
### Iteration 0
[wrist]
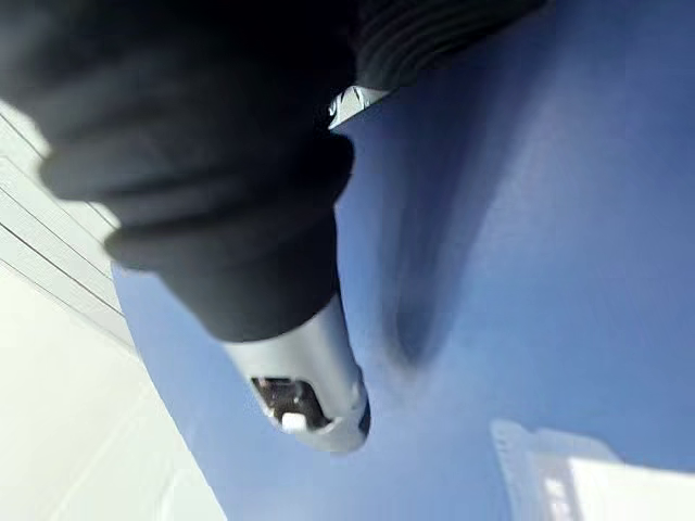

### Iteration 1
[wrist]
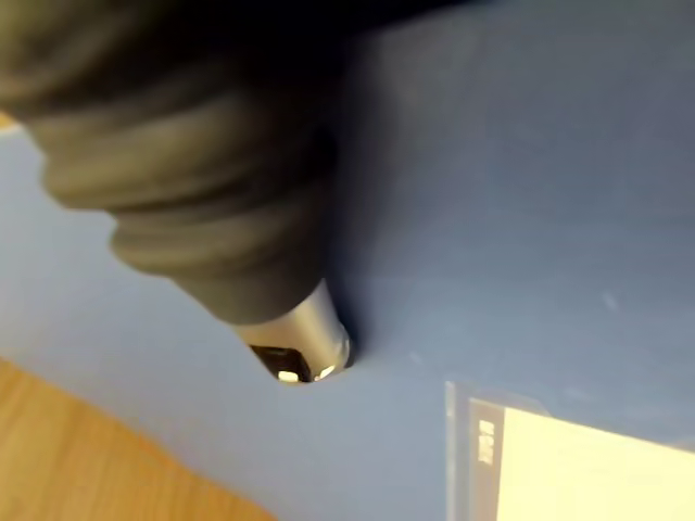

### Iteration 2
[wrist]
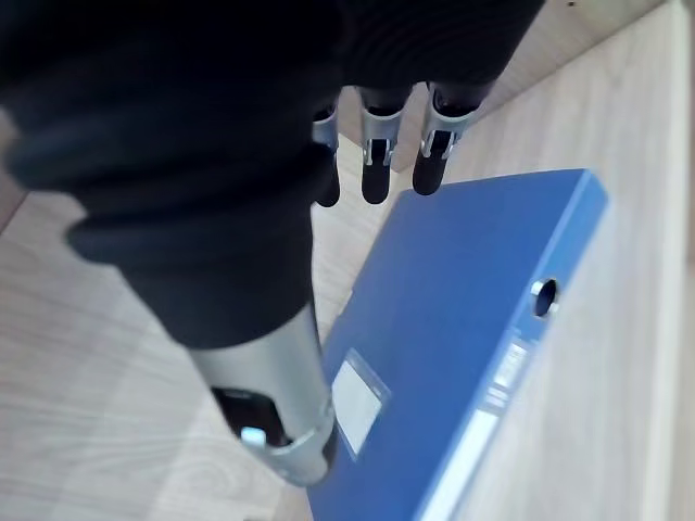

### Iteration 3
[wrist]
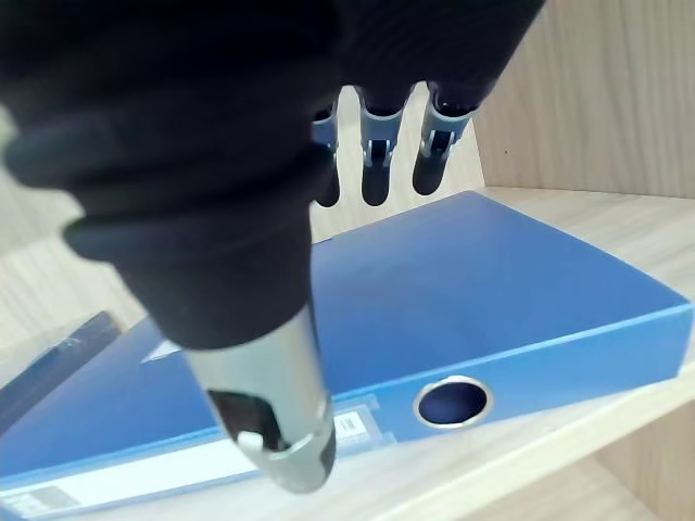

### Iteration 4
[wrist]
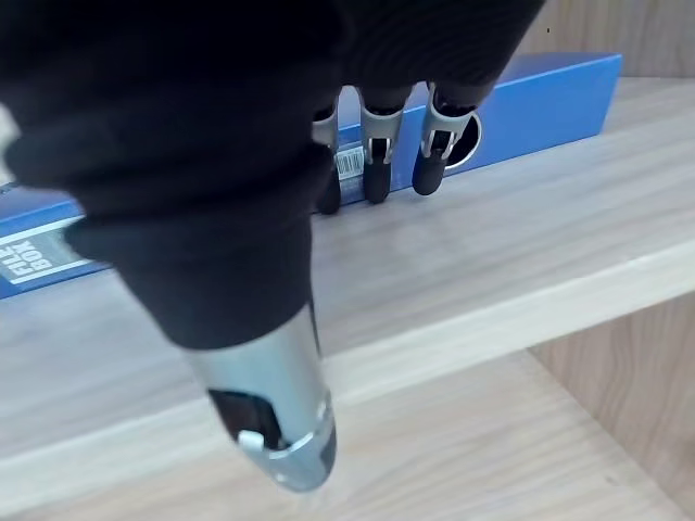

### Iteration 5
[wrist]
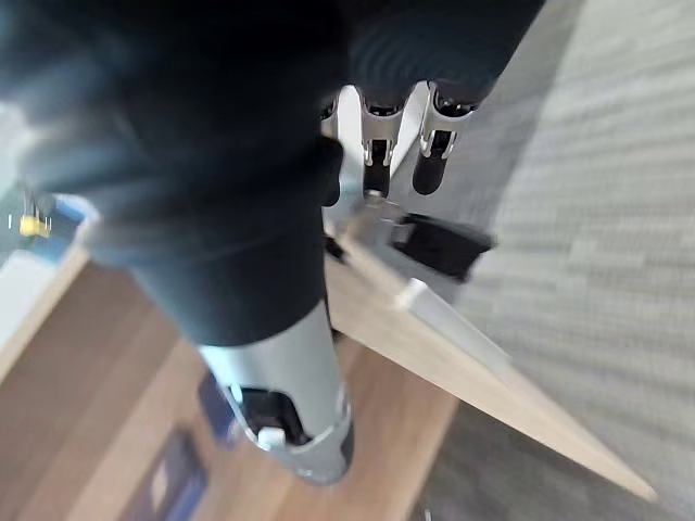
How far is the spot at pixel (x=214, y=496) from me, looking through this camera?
approx. 59.1 centimetres
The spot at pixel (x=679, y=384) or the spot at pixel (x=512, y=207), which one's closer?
the spot at pixel (x=679, y=384)
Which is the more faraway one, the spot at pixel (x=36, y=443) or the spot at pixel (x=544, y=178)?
the spot at pixel (x=544, y=178)
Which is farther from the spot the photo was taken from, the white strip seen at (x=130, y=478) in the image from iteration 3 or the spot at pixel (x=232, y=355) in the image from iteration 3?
the white strip seen at (x=130, y=478) in the image from iteration 3
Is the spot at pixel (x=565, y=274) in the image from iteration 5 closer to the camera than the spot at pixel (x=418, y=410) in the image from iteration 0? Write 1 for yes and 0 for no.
0
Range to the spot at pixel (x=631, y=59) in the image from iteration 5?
approx. 101.8 centimetres
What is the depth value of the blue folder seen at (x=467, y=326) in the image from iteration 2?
approx. 23.7 centimetres
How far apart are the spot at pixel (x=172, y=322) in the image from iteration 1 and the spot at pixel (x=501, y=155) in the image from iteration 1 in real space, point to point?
approx. 15.8 centimetres
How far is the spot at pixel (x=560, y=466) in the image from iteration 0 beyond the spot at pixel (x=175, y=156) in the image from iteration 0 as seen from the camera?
approx. 6.8 centimetres
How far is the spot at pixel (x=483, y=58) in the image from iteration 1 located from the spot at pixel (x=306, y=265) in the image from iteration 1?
approx. 5.8 centimetres
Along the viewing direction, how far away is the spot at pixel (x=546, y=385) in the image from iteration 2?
approx. 18.7 centimetres
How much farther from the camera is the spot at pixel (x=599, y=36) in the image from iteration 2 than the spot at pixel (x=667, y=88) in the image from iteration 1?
20.9 centimetres
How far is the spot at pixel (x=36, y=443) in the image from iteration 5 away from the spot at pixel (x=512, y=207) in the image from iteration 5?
approx. 124.2 centimetres
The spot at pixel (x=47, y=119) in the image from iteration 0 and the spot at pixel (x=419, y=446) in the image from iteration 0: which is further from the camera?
the spot at pixel (x=419, y=446) in the image from iteration 0
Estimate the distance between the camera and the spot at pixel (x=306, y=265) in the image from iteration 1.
approx. 7.9 centimetres
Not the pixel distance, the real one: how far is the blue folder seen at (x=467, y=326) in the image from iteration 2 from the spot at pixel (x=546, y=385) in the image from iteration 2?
approx. 6.2 centimetres
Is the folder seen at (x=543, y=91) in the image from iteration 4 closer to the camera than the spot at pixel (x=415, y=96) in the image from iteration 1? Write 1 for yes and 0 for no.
0
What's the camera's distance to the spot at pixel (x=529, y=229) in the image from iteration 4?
approx. 13.4 centimetres
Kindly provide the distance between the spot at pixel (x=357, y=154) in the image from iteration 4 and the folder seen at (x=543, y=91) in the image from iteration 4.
approx. 10.0 centimetres
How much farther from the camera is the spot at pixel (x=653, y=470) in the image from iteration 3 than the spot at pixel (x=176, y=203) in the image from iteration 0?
26.2 centimetres
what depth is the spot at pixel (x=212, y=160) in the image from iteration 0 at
approx. 8.0 centimetres
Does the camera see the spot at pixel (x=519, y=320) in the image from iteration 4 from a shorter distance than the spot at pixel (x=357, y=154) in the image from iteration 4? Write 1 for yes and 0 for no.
1
